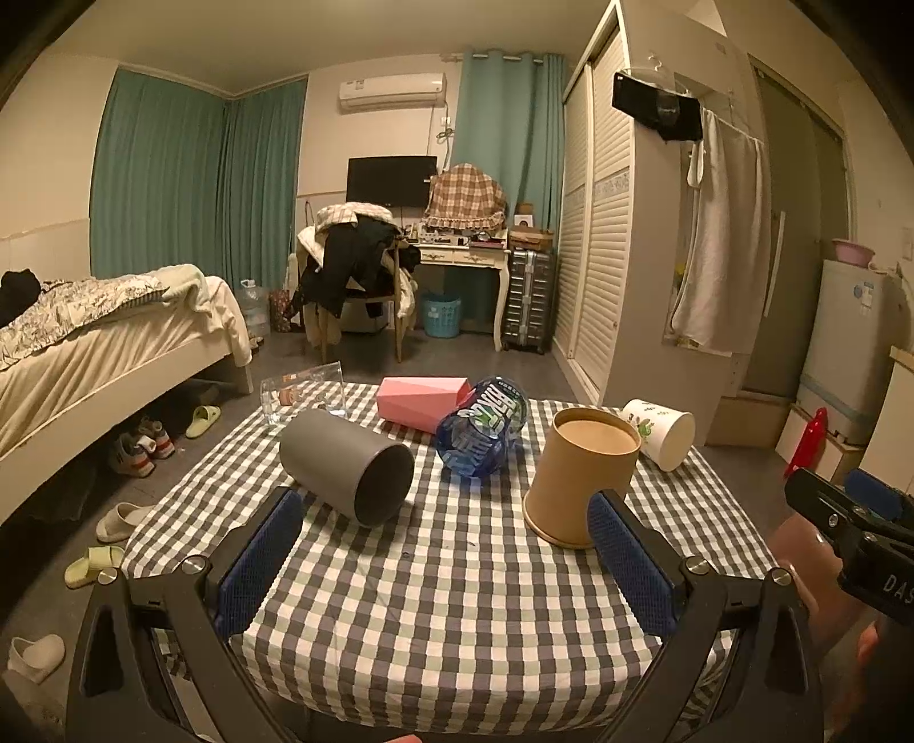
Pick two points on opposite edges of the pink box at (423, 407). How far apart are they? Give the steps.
True span ≈ 6.0 cm
Edges: (423, 376), (423, 432)
Apparent span = 432 - 376 = 56 px
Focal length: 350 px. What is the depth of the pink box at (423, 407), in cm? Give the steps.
Distance = focal length × true span / apparent span = 350 × 6.0 / 56 = 37.5 cm
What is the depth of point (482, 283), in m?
2.55
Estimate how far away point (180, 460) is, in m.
1.02
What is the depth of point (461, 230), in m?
2.34
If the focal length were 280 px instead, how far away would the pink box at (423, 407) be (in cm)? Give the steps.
Distance = focal length × true span / apparent span = 280 × 6.0 / 56 = 30.0 cm
